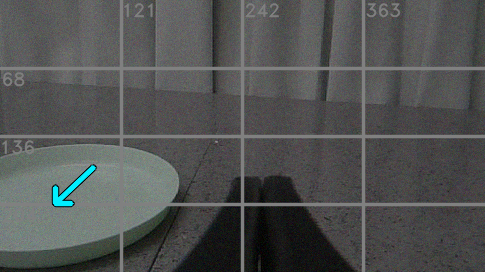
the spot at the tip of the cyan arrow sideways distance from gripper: 0.167 m to the left.
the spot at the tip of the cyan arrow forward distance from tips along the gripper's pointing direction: 0.270 m.
